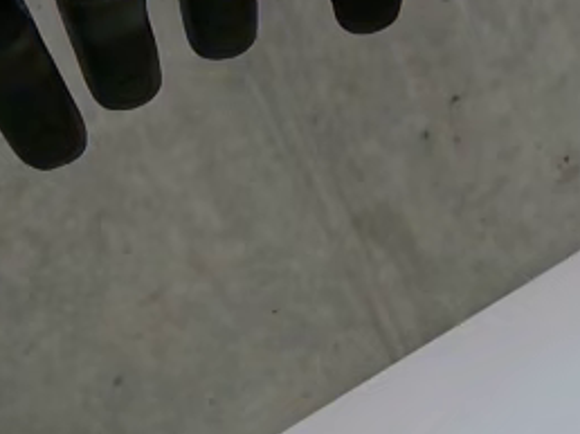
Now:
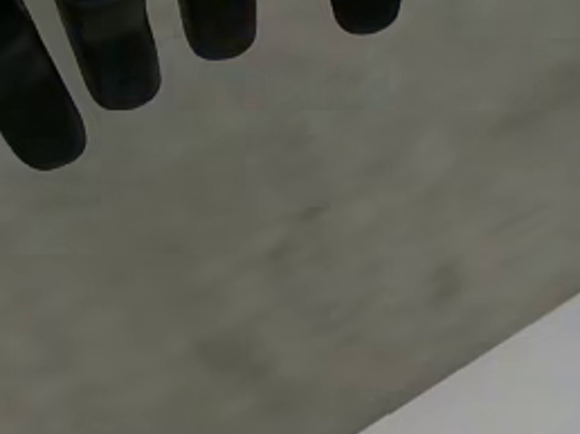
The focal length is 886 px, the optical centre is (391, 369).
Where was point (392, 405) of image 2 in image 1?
[519, 281]
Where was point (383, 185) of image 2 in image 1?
[514, 77]
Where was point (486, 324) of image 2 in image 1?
out of view
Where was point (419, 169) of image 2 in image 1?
[546, 62]
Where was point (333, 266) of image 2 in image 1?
[469, 151]
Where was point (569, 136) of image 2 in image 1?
out of view
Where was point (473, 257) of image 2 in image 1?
out of view
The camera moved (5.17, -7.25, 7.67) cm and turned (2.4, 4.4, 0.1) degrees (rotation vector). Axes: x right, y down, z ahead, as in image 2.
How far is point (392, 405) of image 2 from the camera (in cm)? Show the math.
Same point in image 1: (519, 281)
Lens distortion: small
Without the rotation = (519, 281) rotated by (-2.4, -4.4, -0.1) degrees = (450, 319)
Parallax in y = 319 - 405 = -86 px
Pixels from centre = 319 - 369 = -50 px
Depth = (focal length * move down - pixels from centre * move ahead) / parallax = (886 * (-7.25) - (-50) * 7.67) / (-86) = (-6423.5 - (-383.5)) / (-86) = -6040 / (-86) = 70.2 cm
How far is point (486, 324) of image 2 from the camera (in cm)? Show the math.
Same point in image 1: out of view, so can't triangulate
Depth by eye ≈ 72.8 cm
